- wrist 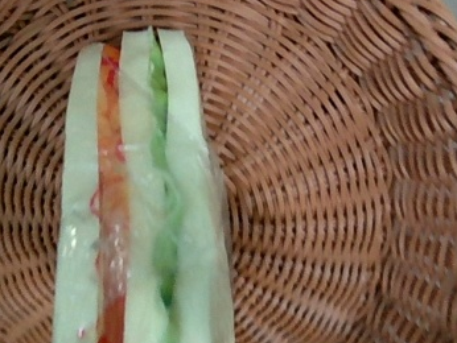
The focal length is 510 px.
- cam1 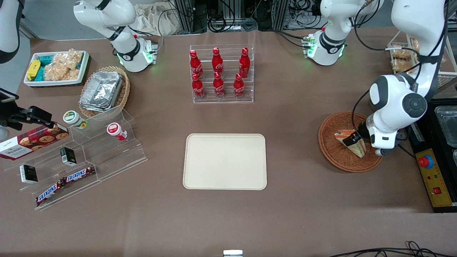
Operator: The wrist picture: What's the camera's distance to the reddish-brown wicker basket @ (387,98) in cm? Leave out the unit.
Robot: 21.8
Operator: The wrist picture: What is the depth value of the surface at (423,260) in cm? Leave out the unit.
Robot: 23.0
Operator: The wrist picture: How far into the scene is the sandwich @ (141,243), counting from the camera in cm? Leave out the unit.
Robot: 15.6
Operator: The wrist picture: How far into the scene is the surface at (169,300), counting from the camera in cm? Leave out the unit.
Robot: 15.0
